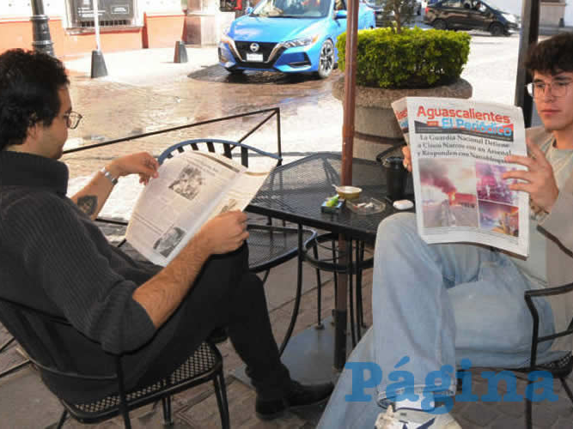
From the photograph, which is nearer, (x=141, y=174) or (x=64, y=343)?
(x=64, y=343)

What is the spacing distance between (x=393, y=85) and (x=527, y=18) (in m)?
1.07

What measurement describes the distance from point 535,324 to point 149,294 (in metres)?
1.11

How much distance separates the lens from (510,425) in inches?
101

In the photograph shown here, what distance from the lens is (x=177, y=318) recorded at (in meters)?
1.91

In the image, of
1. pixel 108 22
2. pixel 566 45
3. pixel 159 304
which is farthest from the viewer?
pixel 108 22

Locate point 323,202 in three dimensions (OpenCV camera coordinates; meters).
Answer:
(0.14, -0.04, 2.51)

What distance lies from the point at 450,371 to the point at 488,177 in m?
0.57

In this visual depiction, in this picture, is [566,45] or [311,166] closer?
[566,45]

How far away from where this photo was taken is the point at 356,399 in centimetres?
202

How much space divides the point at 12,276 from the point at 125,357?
0.41 m

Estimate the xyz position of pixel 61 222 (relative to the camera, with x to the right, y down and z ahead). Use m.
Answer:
(-0.55, 0.02, 1.63)

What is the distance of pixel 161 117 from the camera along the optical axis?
8.74m

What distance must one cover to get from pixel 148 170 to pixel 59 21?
41.8 feet

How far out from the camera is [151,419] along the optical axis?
2.65 meters

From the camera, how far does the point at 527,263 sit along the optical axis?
2.16 m

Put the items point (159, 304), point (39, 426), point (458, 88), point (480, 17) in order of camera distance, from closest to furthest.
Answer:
point (159, 304)
point (39, 426)
point (458, 88)
point (480, 17)

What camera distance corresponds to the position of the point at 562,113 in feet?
7.18

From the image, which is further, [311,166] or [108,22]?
[108,22]

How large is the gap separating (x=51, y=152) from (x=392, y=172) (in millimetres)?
1243

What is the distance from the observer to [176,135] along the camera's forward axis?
7877mm

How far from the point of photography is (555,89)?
221 cm

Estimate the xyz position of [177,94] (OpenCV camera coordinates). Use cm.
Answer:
(-173, -190, 1046)
